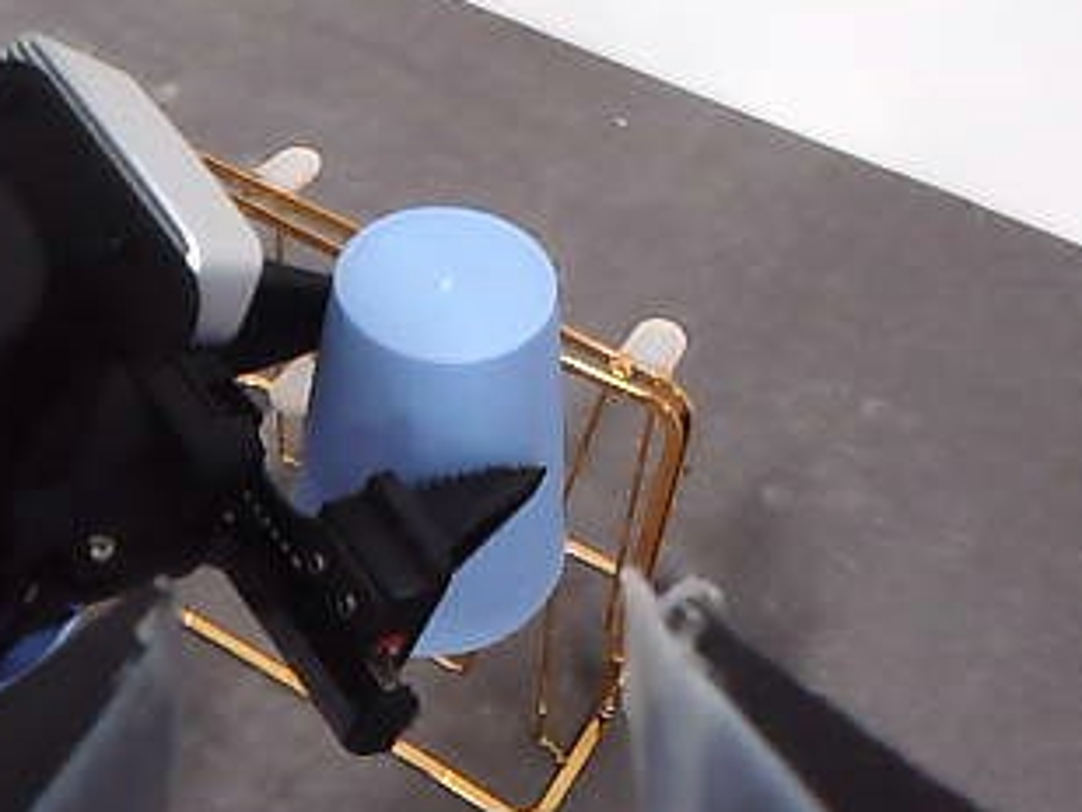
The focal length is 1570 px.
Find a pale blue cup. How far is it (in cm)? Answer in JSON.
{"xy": [442, 341], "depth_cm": 33.5}
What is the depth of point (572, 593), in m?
0.649
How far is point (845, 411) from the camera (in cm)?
74.2
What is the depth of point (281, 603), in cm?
33.4
